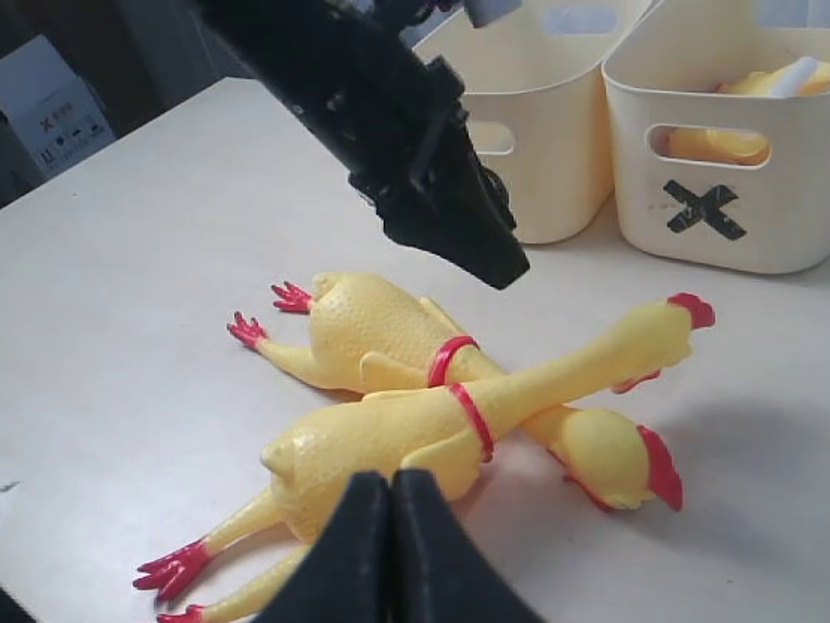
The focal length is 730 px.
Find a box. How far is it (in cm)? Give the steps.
Location: (50, 105)
Edges: (12, 130), (84, 81)
Span in the image = √((84 − 12)² + (130 − 81)²) = 87 px
Physical span ≈ 20.3 cm
Distance from the camera = focal length × physical span / span in the image = 730 × 20.3 / 87 = 170.3 cm
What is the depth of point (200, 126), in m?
1.028
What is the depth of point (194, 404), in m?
0.572
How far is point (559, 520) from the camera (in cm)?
42.1
